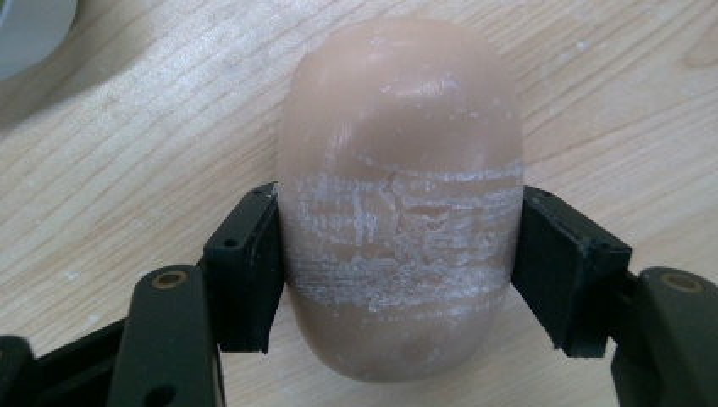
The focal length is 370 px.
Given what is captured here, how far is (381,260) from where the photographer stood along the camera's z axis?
0.228 ft

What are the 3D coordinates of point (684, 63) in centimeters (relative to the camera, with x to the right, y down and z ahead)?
(9.2, -4.0, 10.4)

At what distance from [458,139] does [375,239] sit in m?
0.023

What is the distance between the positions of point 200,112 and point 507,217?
0.083m

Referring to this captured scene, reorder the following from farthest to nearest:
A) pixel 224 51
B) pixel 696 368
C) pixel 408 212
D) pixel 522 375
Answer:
pixel 522 375 → pixel 224 51 → pixel 408 212 → pixel 696 368

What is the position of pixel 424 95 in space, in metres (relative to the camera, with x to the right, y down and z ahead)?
(0.011, -0.019, 0.063)

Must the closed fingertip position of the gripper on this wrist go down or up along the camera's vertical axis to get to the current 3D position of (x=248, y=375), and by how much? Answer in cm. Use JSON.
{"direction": "down", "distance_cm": 5.2}

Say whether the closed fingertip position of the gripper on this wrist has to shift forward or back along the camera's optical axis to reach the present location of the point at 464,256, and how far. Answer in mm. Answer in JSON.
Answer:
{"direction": "back", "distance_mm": 43}

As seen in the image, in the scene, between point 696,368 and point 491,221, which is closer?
point 696,368

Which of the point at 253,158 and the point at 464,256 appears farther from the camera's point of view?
the point at 253,158

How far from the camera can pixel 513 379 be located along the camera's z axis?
133 mm

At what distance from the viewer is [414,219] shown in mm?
67

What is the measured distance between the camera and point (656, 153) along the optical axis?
111mm

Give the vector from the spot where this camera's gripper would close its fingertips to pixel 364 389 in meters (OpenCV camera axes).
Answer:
(-0.008, 0.059, 0.017)

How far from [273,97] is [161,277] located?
0.183 feet

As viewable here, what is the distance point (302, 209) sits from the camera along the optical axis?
0.070 meters

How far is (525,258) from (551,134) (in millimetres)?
46

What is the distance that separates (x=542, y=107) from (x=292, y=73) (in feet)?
0.235

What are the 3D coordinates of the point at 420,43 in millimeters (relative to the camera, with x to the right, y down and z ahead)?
(11, -29, 66)

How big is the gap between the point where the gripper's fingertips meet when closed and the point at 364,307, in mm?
43

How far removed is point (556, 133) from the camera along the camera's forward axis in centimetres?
10.8

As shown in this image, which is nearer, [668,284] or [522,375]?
[668,284]

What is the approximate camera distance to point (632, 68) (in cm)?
10.3

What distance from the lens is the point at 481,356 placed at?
0.129 m

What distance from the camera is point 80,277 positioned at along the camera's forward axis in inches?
4.44

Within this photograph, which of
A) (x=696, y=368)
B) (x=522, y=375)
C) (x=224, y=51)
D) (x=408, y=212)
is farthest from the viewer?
(x=522, y=375)
